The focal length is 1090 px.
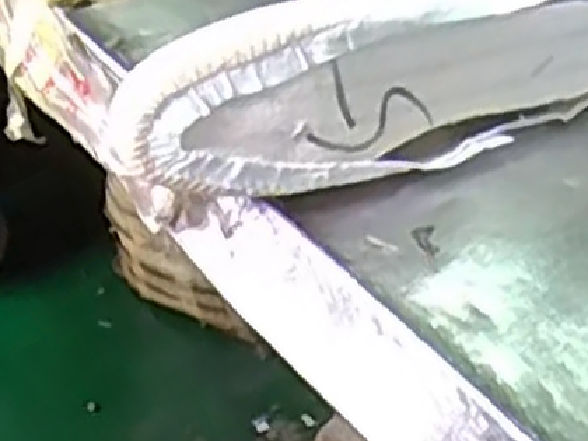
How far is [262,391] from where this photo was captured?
4.374 feet

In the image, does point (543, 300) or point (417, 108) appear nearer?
point (543, 300)

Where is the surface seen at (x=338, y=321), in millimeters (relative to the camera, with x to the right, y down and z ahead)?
(18, 42, 456)

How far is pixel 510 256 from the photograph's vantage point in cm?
47.2

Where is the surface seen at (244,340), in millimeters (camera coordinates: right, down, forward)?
(-63, 154, 1388)

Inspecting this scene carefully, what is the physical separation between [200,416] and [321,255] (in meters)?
0.860

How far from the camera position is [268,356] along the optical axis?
1.376 metres

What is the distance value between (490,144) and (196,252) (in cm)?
15.2

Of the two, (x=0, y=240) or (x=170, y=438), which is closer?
(x=170, y=438)

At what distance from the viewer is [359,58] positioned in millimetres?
473

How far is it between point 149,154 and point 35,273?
3.502 ft

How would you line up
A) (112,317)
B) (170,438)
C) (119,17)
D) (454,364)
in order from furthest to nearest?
1. (112,317)
2. (170,438)
3. (119,17)
4. (454,364)

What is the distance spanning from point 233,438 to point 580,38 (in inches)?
33.60

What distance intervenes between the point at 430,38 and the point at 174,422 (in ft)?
2.964

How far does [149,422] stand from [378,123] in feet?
2.901

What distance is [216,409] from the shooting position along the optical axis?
4.306 feet

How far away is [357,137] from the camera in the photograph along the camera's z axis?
1.609ft

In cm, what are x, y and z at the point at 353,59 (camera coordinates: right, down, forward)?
(2.6, -7.0, 47.2)

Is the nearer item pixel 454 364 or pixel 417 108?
pixel 454 364

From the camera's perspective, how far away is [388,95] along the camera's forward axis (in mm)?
488

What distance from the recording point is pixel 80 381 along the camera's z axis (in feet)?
4.428

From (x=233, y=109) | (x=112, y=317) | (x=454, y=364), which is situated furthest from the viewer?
(x=112, y=317)

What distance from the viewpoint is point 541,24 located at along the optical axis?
51.1 centimetres
